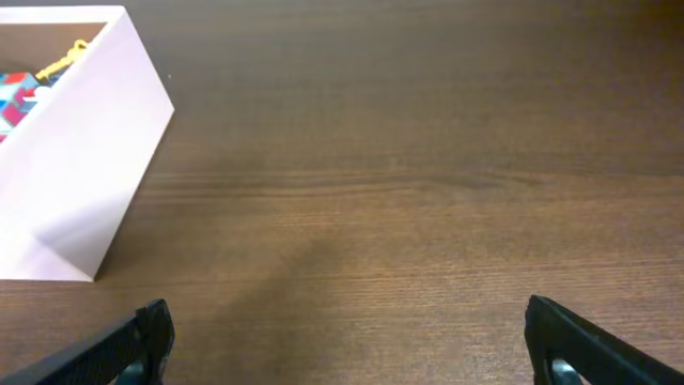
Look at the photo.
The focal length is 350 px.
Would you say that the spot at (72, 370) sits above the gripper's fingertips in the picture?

no

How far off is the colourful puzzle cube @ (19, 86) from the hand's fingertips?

355mm

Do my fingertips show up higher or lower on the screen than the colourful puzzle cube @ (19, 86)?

lower

